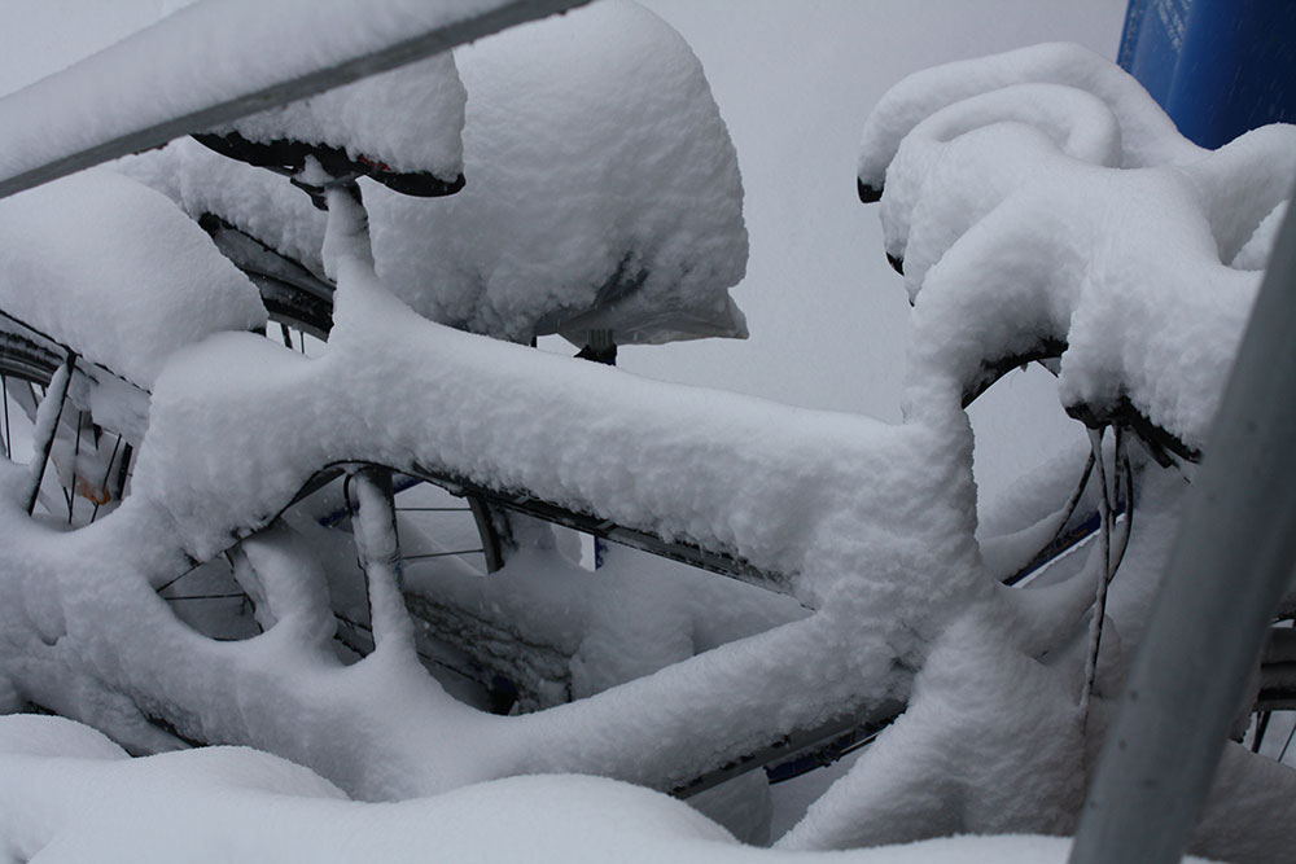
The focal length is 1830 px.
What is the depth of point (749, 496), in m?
1.50
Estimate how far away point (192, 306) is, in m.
1.79
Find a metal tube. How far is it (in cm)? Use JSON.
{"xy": [48, 426], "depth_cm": 191.0}
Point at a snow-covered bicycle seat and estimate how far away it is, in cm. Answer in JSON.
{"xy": [364, 131], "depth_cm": 157.6}
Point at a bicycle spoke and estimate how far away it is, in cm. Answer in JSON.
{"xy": [74, 466], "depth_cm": 206.4}
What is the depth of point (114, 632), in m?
1.79
